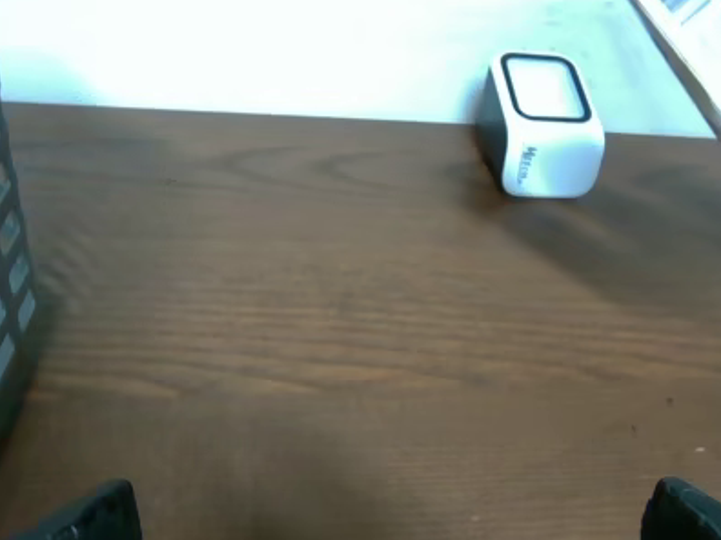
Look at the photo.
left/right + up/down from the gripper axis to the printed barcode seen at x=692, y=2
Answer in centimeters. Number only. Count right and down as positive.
12.3, -7.7
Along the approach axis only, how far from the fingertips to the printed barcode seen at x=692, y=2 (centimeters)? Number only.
19.9
